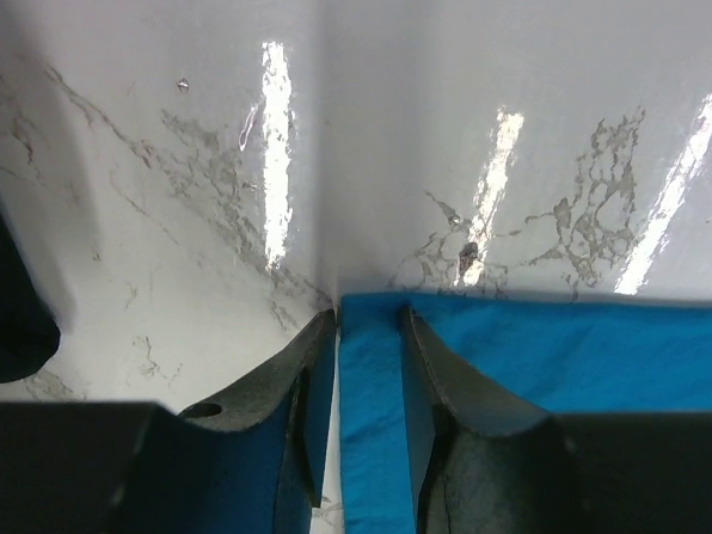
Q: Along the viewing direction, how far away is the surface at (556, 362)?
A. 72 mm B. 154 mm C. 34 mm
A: B
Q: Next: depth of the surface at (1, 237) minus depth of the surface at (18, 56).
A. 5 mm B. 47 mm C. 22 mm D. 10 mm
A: C
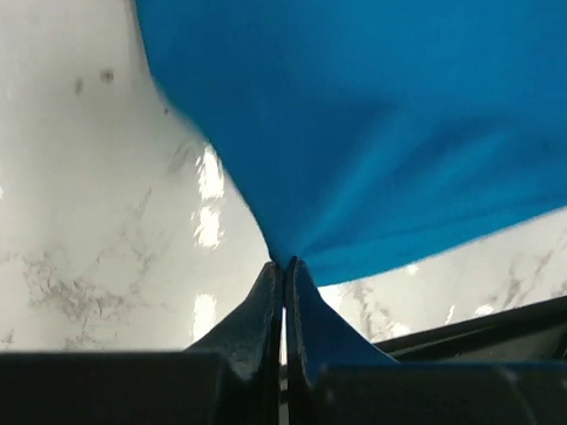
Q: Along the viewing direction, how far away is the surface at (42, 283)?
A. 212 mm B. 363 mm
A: A
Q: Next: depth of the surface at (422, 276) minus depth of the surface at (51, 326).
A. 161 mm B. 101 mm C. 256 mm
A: B
